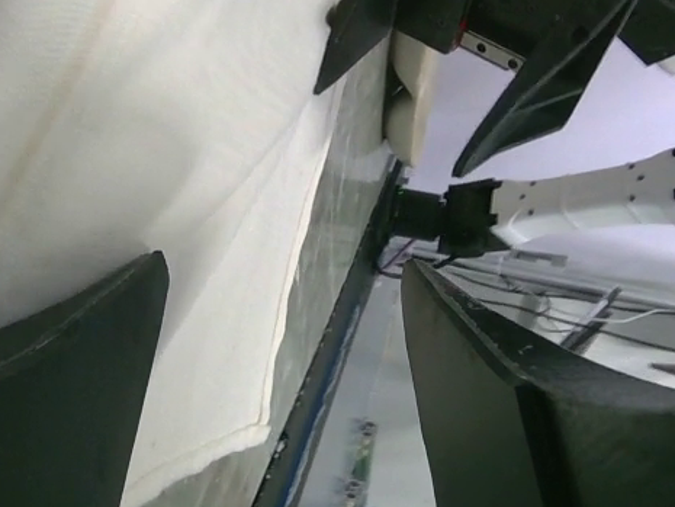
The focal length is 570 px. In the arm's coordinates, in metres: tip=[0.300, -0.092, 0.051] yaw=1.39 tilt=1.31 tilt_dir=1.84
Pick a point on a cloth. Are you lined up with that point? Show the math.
Cloth: pixel (121, 106)
Spot straight below the gripper: (141, 247)
Offset right in the picture ≈ -0.004 m
Offset up in the picture ≈ 0.042 m
Picture right, in the arm's axes = (cos(yaw), sin(yaw)) = (cos(1.39), sin(1.39)) = (0.180, 0.984)
Picture up, in the arm's axes = (-sin(yaw), cos(yaw)) = (-0.984, 0.180)
Move = offset right * picture right + offset up * picture up = -0.004 * (0.180, 0.984) + 0.042 * (-0.984, 0.180) = (-0.042, 0.004) m
Target = tip + move = (0.300, -0.092) + (-0.042, 0.004) = (0.258, -0.088) m
Distance to move = sqrt((-0.042)^2 + 0.004^2) = 0.042 m
Lined up (within 0.02 m)? 0.042 >= 0.02, so no
